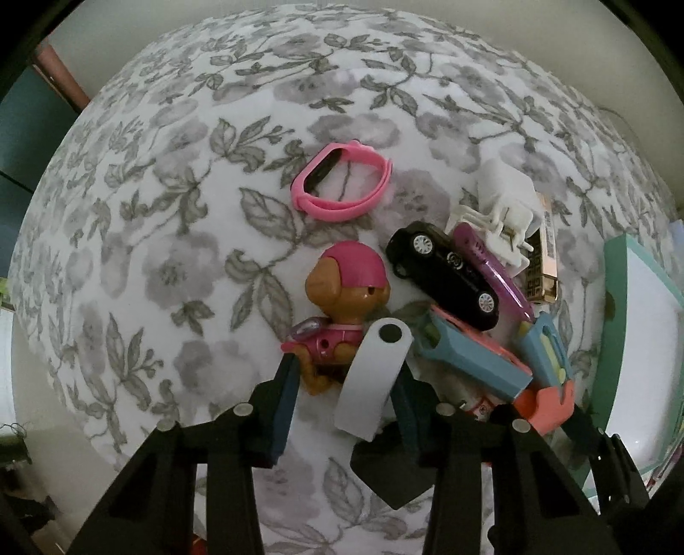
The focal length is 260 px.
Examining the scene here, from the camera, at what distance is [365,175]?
0.163 meters

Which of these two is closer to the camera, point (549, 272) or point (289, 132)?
point (549, 272)

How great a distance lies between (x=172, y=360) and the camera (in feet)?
0.482

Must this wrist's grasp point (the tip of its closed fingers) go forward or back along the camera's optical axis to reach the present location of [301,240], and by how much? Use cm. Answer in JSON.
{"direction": "forward", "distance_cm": 2.6}

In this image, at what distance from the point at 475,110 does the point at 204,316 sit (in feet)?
0.904

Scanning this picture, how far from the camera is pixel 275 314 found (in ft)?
0.492

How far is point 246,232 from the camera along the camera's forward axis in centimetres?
15.9

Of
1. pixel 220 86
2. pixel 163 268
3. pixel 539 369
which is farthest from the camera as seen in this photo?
pixel 220 86

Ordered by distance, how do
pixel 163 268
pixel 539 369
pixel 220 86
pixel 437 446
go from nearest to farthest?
pixel 437 446
pixel 539 369
pixel 163 268
pixel 220 86

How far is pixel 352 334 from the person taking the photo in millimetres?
121

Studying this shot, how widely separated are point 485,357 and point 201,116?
29.0 centimetres

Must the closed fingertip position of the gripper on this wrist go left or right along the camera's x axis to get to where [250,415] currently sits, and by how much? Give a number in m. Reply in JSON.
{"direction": "left", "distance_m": 0.029}

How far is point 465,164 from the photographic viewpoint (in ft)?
0.532

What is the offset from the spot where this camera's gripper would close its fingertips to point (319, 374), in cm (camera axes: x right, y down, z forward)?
(-1.0, 0.7, -0.2)

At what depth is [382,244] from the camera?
0.155 meters

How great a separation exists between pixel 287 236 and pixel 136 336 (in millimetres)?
137

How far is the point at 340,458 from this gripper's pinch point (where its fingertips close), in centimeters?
6.4

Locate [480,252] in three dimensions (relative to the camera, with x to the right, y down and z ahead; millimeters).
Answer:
(68, -20, 115)

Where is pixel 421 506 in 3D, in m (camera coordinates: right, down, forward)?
(0.053, 0.141, 0.125)

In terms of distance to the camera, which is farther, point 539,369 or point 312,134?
point 312,134

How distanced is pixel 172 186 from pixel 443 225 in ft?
0.681

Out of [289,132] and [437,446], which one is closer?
[437,446]

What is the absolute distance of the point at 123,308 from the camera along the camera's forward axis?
15.5 cm

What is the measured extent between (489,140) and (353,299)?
18.1cm

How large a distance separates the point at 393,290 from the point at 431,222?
52mm

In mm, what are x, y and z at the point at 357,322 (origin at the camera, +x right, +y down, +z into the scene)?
(8, 14, 124)

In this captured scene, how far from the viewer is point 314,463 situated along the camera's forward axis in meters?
0.134
